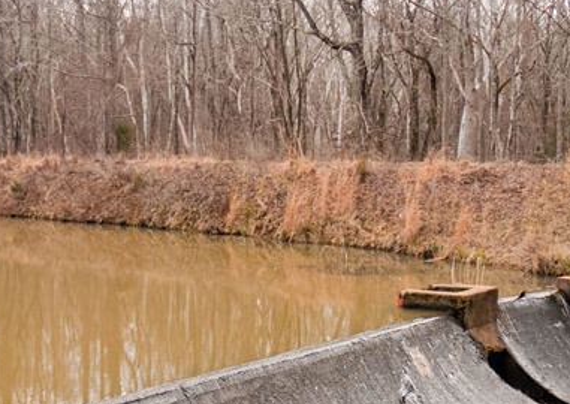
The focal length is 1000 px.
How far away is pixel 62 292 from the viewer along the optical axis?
14969 mm

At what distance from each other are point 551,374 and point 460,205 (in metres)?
10.4

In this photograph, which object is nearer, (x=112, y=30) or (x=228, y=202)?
(x=228, y=202)

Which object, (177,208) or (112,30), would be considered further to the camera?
(112,30)

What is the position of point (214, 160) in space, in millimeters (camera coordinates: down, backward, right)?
(-1071, -27128, -1835)

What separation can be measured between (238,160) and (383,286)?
11.6 m

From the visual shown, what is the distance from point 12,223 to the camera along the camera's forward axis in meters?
28.1

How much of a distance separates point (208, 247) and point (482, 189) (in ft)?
19.9

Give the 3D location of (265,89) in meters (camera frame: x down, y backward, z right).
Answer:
(-4.41, -40.14, -0.71)

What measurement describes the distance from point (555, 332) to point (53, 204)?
67.4ft

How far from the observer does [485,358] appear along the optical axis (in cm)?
1056

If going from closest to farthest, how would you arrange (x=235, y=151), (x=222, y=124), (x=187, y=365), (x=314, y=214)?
(x=187, y=365) → (x=314, y=214) → (x=235, y=151) → (x=222, y=124)

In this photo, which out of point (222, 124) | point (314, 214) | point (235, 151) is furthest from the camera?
point (222, 124)

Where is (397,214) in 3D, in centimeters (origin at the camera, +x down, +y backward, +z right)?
(27, -2183, 246)

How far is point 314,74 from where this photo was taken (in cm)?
4837

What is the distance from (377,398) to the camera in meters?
8.60

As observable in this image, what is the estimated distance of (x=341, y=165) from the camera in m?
23.4

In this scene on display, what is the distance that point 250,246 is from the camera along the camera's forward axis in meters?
22.4

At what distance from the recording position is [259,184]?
2517 centimetres

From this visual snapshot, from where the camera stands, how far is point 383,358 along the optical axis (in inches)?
358

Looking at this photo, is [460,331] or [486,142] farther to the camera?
[486,142]

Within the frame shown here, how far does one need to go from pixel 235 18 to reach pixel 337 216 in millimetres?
10921

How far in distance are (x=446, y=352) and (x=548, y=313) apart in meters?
2.63
